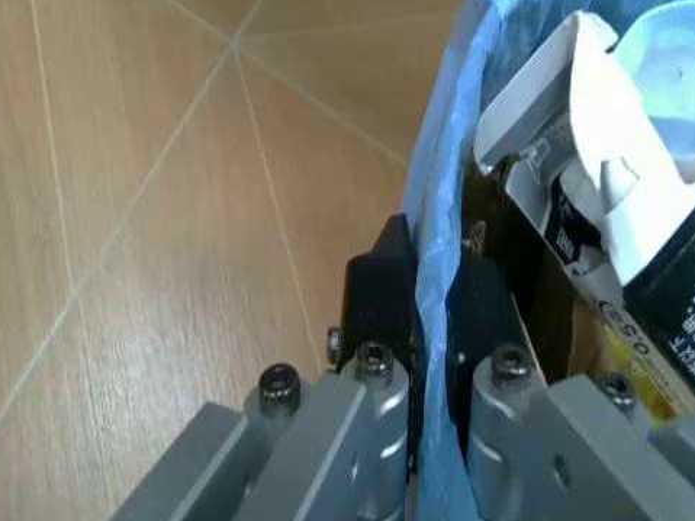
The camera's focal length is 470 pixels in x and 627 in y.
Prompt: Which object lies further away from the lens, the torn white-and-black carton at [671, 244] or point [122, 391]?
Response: Point [122, 391].

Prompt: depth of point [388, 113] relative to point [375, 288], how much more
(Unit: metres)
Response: 0.330 meters.

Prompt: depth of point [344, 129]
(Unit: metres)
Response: 0.417 meters.

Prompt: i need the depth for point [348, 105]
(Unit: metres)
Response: 0.426 meters.

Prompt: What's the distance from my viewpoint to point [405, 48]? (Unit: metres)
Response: 0.461 meters.

